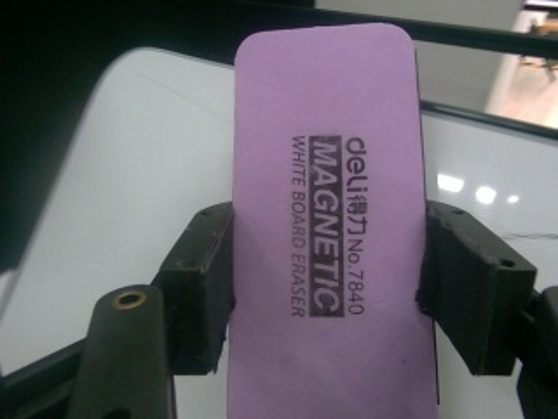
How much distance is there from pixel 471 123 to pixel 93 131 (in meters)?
0.177

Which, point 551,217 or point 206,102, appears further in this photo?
point 206,102

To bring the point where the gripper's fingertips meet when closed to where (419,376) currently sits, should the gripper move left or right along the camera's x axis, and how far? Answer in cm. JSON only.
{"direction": "right", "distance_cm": 2.1}

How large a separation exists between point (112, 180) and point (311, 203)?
0.129 m

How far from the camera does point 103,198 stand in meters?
0.187

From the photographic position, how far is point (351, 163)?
9.4 centimetres

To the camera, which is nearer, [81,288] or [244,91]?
[244,91]

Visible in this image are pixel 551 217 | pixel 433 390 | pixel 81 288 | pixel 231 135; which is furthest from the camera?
pixel 81 288

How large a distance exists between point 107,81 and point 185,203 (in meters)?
0.091

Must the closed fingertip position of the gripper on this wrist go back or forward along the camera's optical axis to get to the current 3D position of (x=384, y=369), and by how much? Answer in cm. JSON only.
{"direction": "back", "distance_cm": 2.0}

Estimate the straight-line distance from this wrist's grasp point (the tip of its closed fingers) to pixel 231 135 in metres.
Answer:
0.070

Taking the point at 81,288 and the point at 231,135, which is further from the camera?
the point at 81,288

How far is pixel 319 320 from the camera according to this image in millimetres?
95

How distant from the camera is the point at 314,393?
9.4cm

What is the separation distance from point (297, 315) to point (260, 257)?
0.057 ft

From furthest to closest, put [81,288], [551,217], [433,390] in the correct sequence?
[81,288] → [551,217] → [433,390]

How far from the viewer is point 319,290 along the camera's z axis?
0.095m

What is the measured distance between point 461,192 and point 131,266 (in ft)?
0.453

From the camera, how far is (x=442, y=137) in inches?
4.88

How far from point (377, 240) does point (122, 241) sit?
127mm

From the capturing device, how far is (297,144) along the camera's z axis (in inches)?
3.79

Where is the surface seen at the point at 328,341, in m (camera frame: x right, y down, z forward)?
(0.013, 0.033, 0.095)

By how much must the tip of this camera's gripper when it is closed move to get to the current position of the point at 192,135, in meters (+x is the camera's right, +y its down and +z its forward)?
(-0.052, -0.039, 0.058)

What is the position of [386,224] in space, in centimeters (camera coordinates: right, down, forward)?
(2.7, 0.4, 9.3)

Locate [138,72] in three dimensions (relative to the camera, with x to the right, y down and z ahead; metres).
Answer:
(-0.071, -0.069, 0.194)

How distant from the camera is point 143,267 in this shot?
0.552ft

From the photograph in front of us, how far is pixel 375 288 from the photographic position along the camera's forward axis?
3.68 inches
